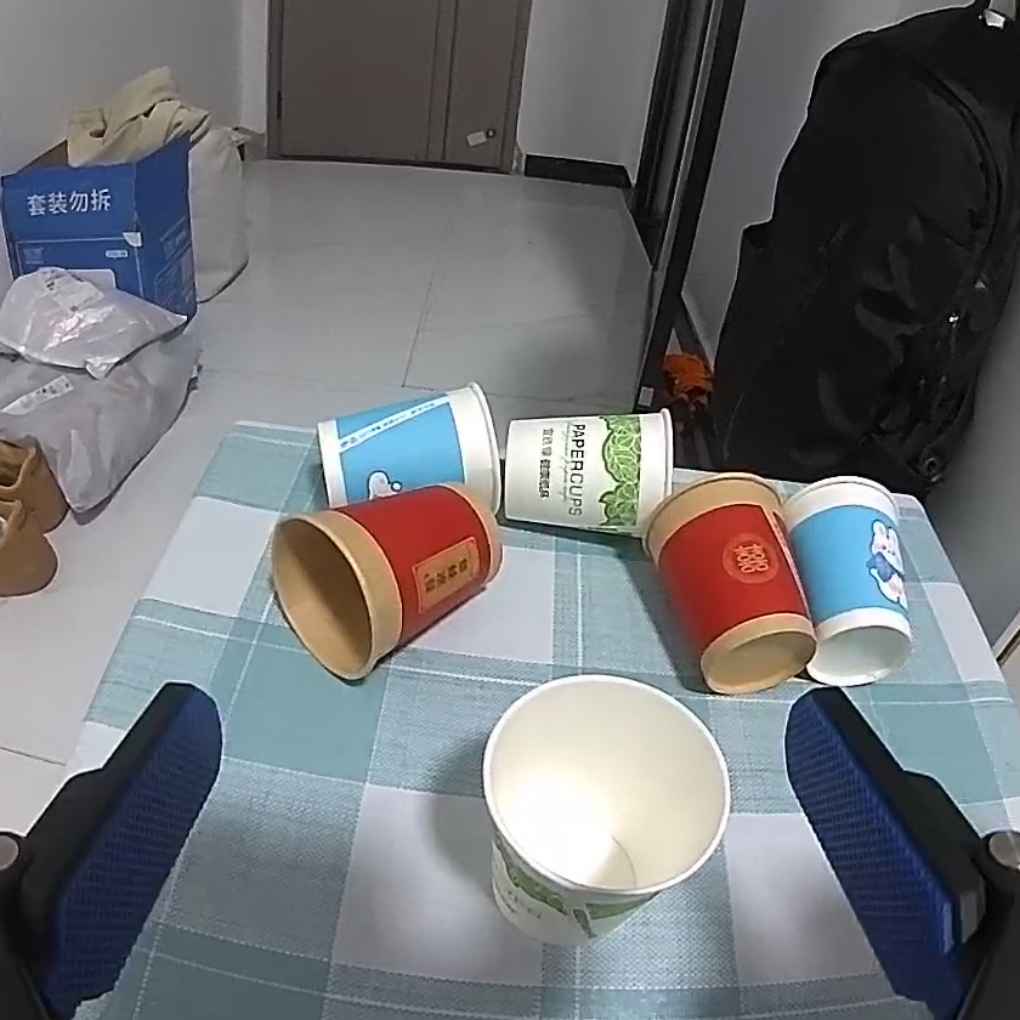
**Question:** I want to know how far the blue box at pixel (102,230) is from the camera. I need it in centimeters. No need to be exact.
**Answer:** 107 centimeters

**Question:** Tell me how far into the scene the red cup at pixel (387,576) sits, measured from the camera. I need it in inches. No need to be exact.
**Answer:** 11 inches

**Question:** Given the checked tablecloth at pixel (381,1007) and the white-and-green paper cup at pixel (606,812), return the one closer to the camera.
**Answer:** the checked tablecloth

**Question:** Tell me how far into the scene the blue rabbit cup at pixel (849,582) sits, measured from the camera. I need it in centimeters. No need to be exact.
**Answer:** 31 centimeters

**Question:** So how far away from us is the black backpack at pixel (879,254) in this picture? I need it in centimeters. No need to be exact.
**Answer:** 46 centimeters

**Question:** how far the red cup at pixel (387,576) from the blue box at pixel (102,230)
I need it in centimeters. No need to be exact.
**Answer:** 111 centimeters

